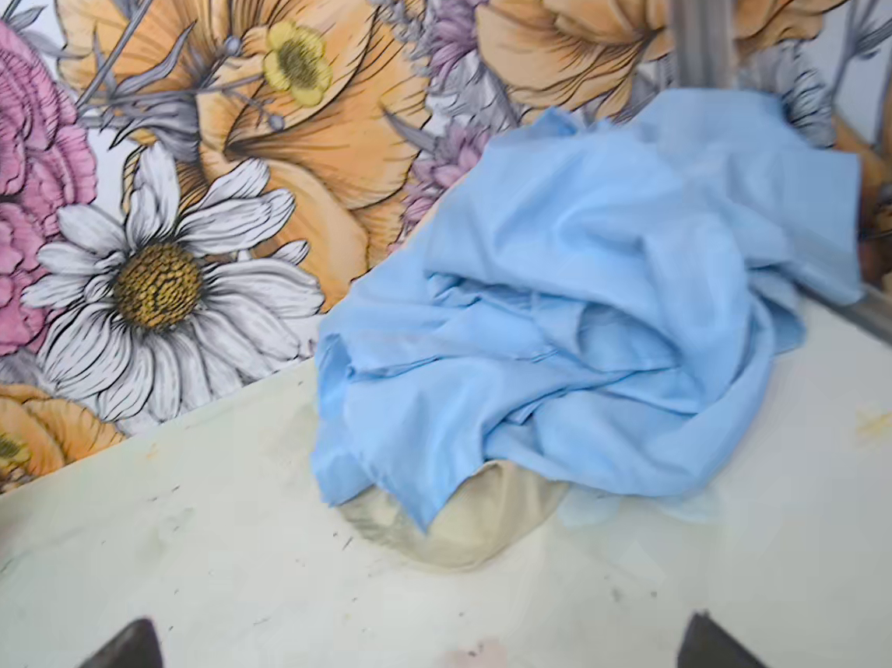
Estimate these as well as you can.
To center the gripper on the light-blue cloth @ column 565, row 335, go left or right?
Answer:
Right
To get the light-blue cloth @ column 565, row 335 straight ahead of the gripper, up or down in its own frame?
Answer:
Down
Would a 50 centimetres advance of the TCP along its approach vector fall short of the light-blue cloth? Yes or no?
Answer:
No
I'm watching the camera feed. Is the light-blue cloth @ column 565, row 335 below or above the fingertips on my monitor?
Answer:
Above
